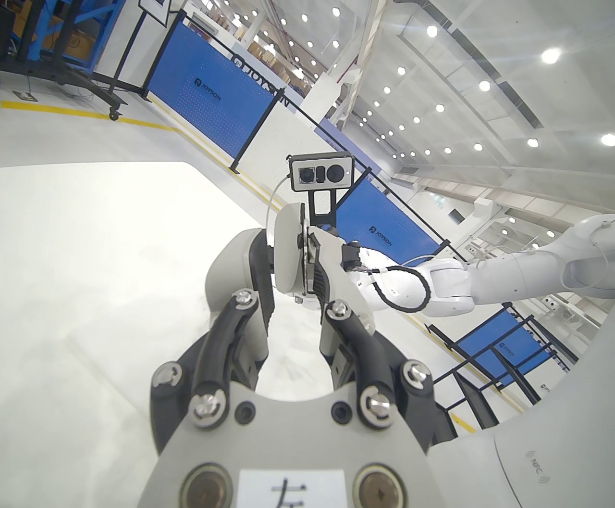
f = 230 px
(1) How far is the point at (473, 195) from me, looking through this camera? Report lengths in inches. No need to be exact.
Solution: roughly 231in
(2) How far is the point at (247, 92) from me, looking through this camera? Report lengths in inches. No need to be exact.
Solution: roughly 114in
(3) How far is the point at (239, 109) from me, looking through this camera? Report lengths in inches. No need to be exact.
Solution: roughly 118in
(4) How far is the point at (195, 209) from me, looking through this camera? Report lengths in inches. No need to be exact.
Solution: roughly 20in
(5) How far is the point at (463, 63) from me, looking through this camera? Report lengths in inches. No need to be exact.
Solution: roughly 148in
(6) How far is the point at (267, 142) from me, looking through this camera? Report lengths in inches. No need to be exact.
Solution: roughly 124in
